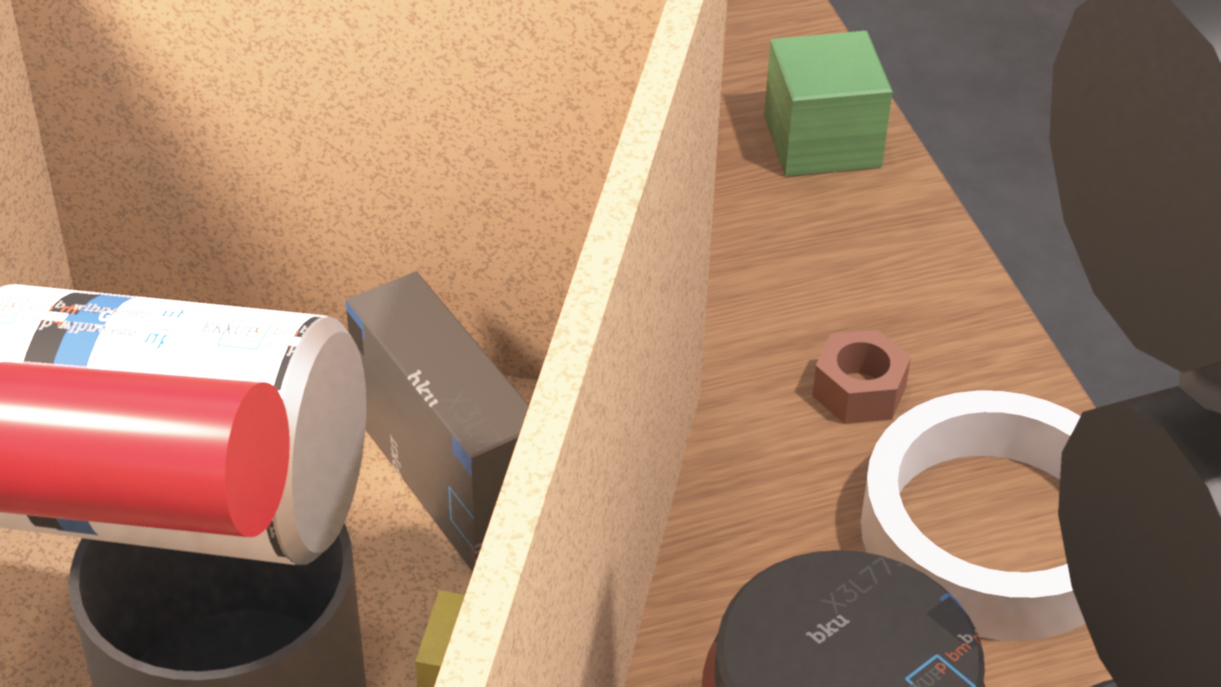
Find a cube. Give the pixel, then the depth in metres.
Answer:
(827,103), 0.892 metres

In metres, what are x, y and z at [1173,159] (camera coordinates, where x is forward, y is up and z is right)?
(0.484, 0.041, 0.127)

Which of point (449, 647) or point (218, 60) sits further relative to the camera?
point (218, 60)

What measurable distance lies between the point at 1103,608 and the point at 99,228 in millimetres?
425

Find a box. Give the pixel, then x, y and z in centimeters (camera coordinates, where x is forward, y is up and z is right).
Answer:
(436, 406), at (72.7, -2.1, -5.9)

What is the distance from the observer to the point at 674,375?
0.724 metres

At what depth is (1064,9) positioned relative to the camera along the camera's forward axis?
7.701 feet

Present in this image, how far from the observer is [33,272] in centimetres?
80.5

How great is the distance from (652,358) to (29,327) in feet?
0.607

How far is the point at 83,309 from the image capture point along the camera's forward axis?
2.077 ft

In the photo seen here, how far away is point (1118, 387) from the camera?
1936 millimetres

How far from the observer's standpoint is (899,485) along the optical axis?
2.577 ft

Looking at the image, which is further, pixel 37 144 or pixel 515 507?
pixel 37 144

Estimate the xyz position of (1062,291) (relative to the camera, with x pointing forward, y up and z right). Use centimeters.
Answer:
(202.5, 4.9, 42.6)

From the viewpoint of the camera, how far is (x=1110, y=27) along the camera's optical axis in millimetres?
497

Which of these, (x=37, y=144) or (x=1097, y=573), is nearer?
(x=1097, y=573)

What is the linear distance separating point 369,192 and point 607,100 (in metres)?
0.104

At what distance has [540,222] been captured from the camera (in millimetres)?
767

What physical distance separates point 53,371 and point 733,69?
0.459 m
